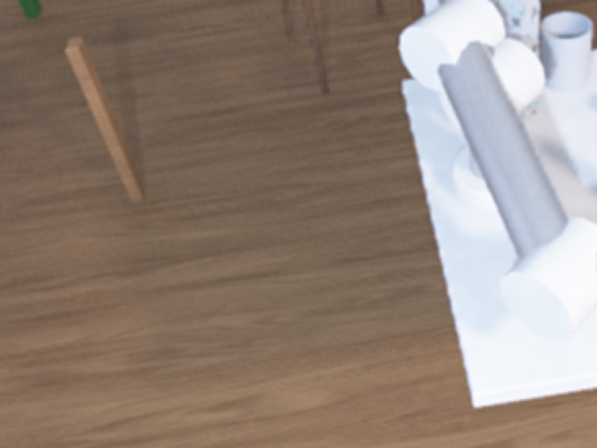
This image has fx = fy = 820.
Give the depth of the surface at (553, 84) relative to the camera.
Estimated at 1.45 meters.

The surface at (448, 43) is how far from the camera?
Roughly 1.12 meters from the viewpoint.

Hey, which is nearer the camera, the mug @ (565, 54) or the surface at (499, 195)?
The surface at (499, 195), I think.

